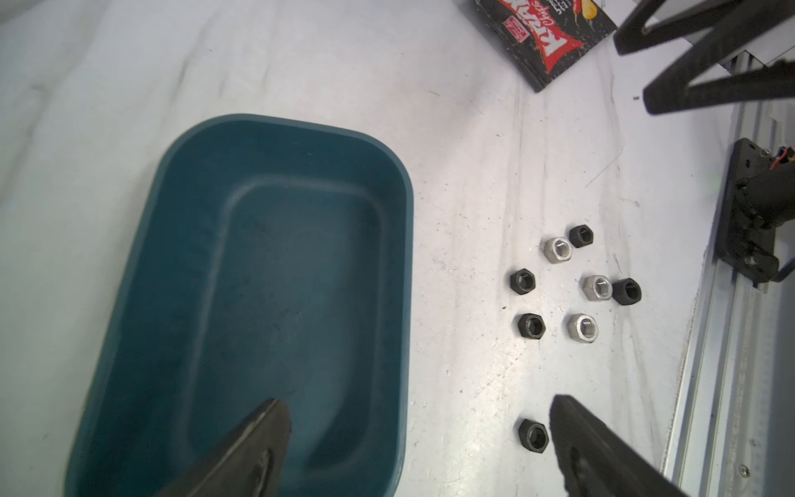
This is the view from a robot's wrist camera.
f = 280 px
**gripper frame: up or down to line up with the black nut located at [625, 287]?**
Down

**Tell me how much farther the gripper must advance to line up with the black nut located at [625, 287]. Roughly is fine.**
174 mm

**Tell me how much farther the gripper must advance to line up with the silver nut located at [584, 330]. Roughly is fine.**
147 mm

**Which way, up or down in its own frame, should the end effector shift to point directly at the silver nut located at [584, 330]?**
Down

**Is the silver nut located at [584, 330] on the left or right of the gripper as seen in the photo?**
Right

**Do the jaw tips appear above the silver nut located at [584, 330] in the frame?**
No

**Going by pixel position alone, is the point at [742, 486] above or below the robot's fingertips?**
Below

